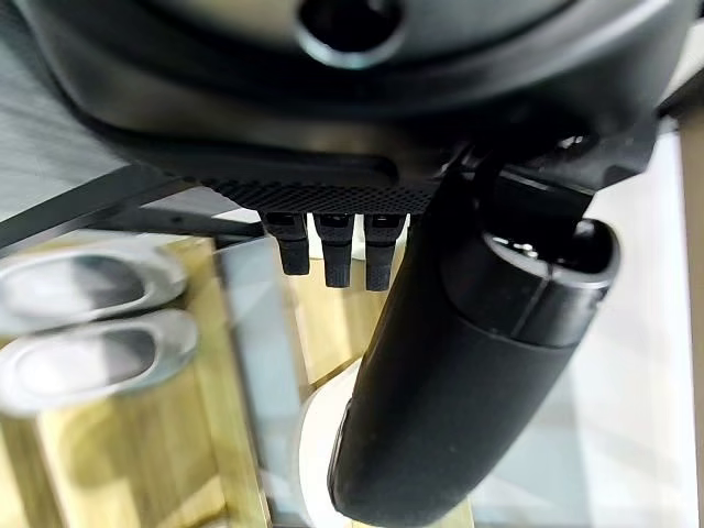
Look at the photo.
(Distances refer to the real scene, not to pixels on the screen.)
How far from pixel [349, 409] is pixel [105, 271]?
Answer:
47.0 centimeters
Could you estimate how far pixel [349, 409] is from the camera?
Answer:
9.6 centimeters
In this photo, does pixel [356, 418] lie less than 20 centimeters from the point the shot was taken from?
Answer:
yep
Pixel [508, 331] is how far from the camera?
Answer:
5.7 centimeters
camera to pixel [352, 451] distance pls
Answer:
9.1 centimeters
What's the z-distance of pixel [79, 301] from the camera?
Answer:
40.0 centimeters
